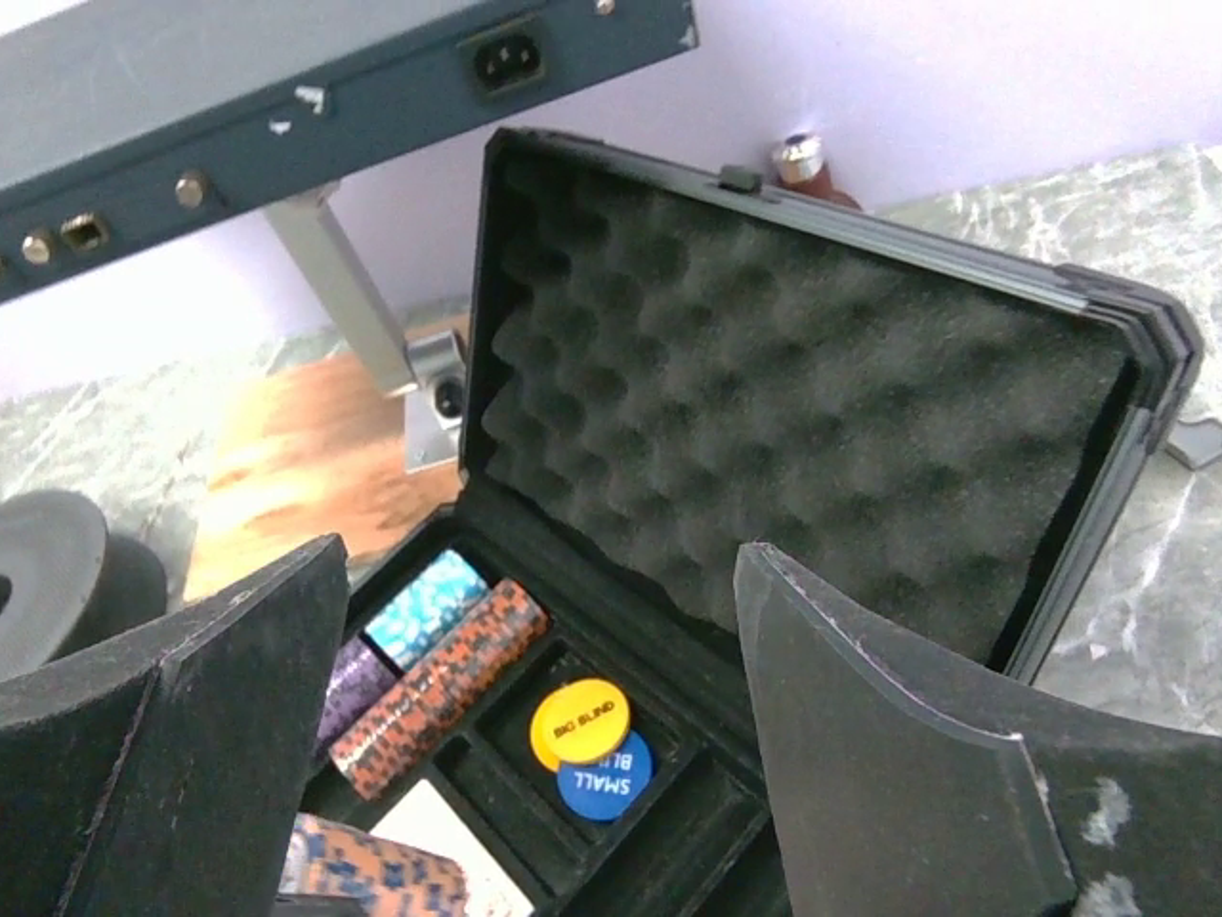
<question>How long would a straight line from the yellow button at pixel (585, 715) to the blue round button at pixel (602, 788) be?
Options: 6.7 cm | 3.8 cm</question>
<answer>3.8 cm</answer>
